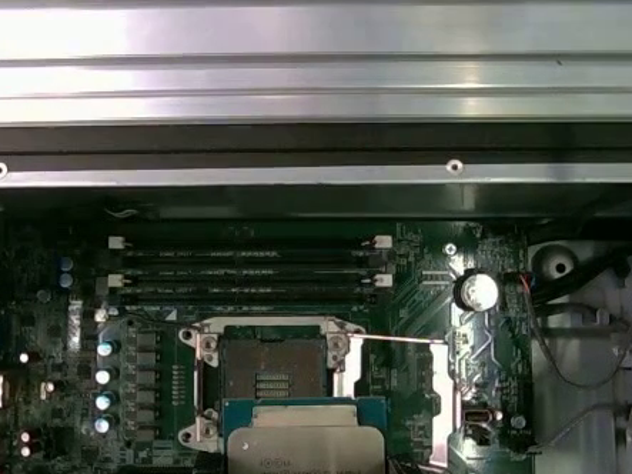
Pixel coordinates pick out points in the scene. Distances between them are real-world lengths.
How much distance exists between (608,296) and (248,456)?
0.890ft

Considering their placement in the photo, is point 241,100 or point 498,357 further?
point 241,100

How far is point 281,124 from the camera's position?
0.559ft

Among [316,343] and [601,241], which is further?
[601,241]

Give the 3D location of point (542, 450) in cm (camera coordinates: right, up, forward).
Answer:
(12.8, -12.1, 32.5)

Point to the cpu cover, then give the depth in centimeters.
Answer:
(405,396), 31.2 centimeters

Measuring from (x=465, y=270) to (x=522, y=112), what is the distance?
0.350 feet

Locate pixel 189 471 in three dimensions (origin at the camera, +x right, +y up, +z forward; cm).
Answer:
(-6.9, -12.7, 29.7)

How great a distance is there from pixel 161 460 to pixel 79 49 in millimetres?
249

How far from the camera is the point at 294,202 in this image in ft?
0.892

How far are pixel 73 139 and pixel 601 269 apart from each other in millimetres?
298

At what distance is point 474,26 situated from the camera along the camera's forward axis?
0.356 m

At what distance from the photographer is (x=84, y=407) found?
11.82 inches

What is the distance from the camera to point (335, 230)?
317mm

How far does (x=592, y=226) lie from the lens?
34.1 cm

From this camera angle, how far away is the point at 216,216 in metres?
0.312

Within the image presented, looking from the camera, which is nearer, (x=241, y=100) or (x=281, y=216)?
(x=281, y=216)

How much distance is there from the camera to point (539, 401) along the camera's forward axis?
329 millimetres
